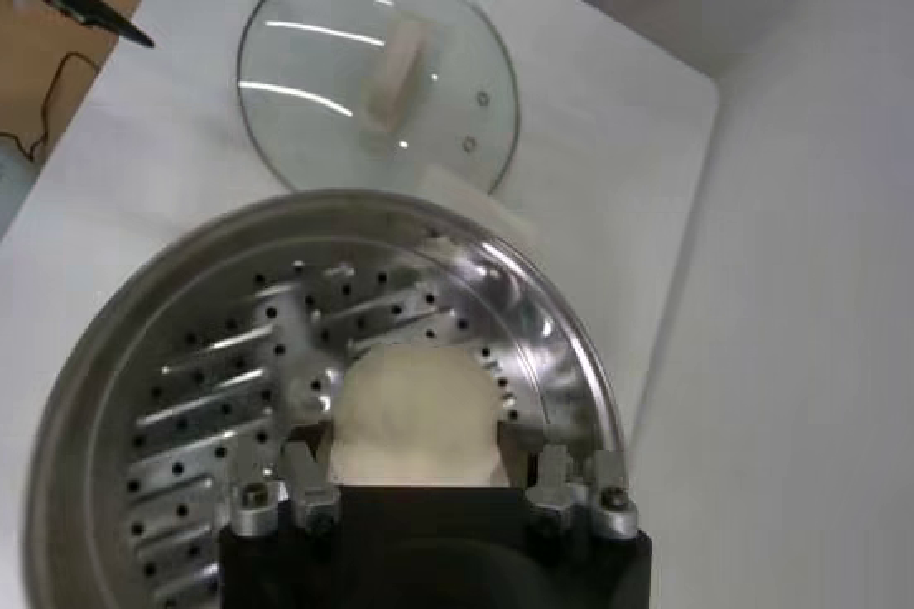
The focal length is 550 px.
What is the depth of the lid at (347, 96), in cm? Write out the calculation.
Physical size ~ 28.0 cm
Opposite edges: (239, 96), (515, 96)
Apparent size = 515 - 239 = 276 px
Depth = focal length * physical size / apparent size = 550 * 28.0 / 276 = 55.8 cm
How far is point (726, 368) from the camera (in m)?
0.48
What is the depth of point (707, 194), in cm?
60.5
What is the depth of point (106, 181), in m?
0.47
